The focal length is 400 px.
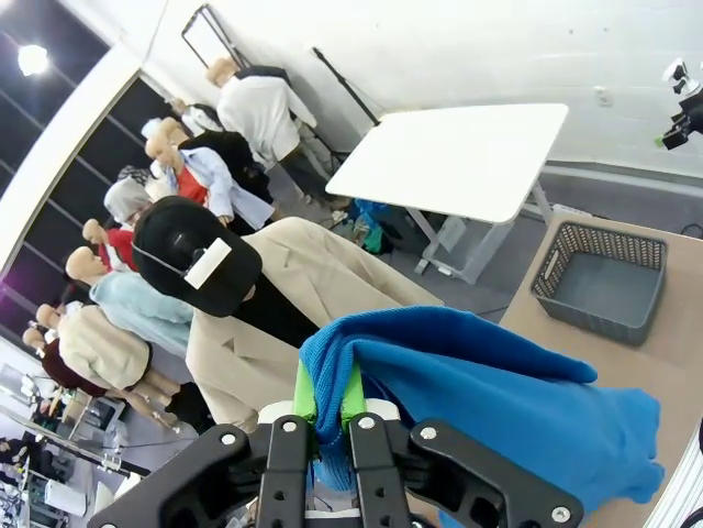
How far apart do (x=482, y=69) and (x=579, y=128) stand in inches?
23.90

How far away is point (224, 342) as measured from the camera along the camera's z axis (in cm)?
73.5

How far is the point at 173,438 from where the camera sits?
3352 mm

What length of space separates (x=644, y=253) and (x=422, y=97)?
197.3 centimetres

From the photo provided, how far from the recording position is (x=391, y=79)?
94.29 inches

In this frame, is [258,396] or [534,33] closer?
[258,396]

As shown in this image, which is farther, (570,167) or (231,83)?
(231,83)

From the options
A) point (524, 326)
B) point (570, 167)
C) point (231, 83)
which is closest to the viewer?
point (524, 326)

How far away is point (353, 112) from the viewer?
3.055 metres

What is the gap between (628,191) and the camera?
1760mm

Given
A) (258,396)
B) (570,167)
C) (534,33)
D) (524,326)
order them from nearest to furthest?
(258,396)
(524,326)
(534,33)
(570,167)

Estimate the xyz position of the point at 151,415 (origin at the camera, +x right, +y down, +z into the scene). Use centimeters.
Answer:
(-179.3, 132.8, 322.3)

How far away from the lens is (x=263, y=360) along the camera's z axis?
2.472 ft

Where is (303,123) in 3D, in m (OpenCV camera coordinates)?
(-0.345, -1.230, 3.162)

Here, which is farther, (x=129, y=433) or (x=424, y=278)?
(x=129, y=433)

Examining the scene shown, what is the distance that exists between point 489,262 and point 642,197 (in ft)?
3.195

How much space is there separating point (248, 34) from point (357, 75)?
1033mm

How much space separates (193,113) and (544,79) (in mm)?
4280

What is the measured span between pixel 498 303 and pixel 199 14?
126.89 inches

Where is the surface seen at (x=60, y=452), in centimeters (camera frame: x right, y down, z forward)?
(-470.0, 299.5, 489.9)

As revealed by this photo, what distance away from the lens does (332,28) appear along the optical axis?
2197mm

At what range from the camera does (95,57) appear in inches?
158.29

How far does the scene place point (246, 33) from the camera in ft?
8.984
